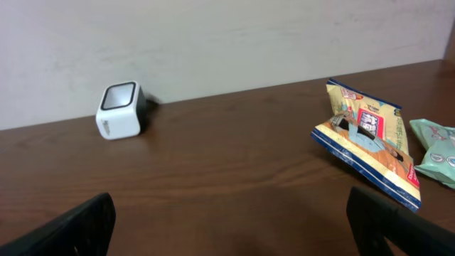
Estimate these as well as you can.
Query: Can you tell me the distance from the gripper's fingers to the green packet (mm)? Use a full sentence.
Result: The green packet is located 345 mm from the end effector's fingertips.
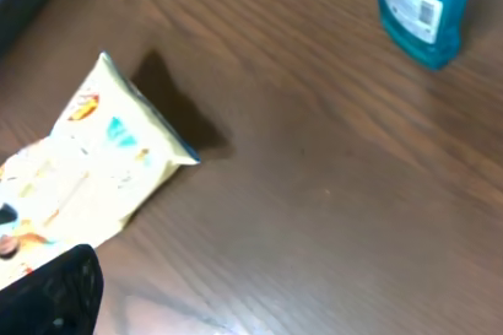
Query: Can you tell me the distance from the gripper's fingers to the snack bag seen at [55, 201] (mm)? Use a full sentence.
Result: The snack bag is located 298 mm from the end effector's fingertips.
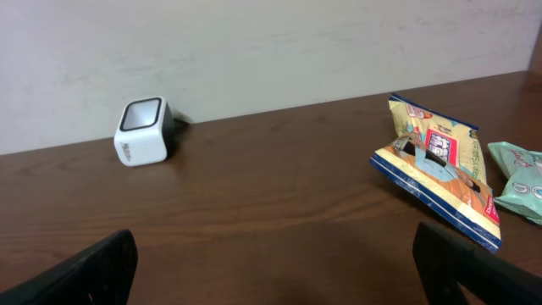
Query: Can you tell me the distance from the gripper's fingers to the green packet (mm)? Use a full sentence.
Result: The green packet is located 346 mm from the end effector's fingertips.
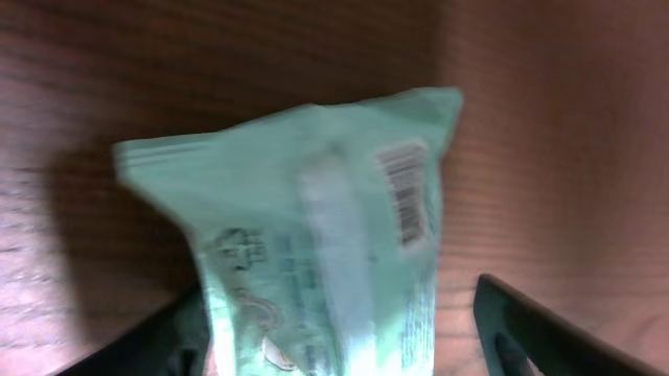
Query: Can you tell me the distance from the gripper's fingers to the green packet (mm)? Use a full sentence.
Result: The green packet is located 37 mm from the end effector's fingertips.
